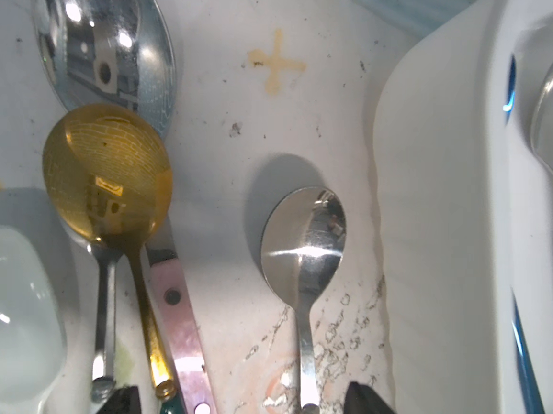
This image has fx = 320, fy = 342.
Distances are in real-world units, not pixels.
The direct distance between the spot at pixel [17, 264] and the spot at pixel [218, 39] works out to 10 cm.
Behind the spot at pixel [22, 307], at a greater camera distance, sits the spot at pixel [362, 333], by 6 cm.
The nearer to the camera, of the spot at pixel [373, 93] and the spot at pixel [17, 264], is the spot at pixel [17, 264].
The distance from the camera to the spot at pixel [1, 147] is 10 cm.
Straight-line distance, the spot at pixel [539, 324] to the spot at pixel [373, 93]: 15 cm.
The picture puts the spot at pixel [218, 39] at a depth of 12 cm.
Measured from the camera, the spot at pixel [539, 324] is 18 cm away.
